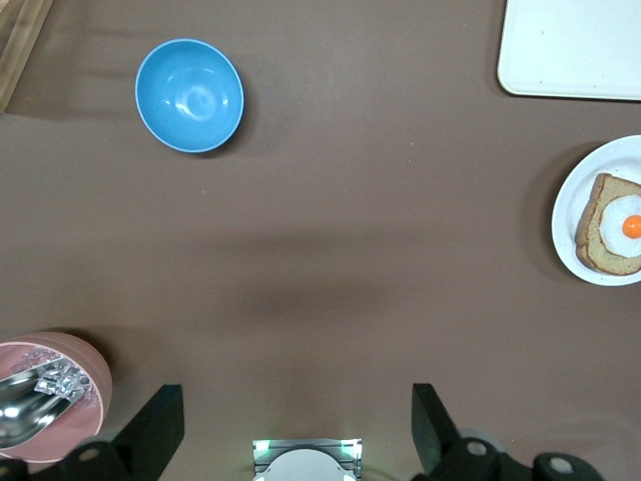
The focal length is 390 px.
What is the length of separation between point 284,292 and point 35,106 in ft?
1.423

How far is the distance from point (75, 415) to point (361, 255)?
0.515m

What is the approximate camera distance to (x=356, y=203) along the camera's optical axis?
57.5 cm

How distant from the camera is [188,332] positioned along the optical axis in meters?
0.622

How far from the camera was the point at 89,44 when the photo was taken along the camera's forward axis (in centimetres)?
51.0

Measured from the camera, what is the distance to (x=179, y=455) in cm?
68.5

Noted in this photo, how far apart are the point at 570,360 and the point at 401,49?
57.4 centimetres

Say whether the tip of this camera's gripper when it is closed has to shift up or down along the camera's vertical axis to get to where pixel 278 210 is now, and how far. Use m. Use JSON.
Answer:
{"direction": "up", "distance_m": 0.112}

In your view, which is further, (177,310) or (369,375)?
(369,375)

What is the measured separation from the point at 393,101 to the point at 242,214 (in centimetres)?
26.9

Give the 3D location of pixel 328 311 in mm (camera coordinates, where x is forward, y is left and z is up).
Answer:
(619, -7, -105)

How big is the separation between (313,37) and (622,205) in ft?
1.669

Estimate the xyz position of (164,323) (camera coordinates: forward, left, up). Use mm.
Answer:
(616, 253, -125)

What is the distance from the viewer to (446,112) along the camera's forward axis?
21.48 inches

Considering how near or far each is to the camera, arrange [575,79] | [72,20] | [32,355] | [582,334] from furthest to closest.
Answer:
[582,334] > [32,355] > [575,79] > [72,20]

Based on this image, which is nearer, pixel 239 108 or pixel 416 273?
pixel 239 108

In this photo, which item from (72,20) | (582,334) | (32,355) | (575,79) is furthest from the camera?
(582,334)

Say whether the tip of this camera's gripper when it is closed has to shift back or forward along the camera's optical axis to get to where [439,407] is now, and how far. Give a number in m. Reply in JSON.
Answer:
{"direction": "back", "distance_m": 0.037}

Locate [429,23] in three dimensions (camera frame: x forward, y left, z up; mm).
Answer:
(515, -141, 296)

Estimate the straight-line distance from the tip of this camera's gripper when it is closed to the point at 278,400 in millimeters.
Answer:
539

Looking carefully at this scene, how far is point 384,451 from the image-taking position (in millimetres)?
694

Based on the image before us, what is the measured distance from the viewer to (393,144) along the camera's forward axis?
555 mm

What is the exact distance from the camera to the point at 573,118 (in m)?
0.554

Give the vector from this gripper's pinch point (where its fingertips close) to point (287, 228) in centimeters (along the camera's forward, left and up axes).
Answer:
(41.8, 4.3, 8.6)

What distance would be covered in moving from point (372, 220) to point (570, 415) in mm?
510

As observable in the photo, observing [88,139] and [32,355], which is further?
[32,355]

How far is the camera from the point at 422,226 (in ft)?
1.929
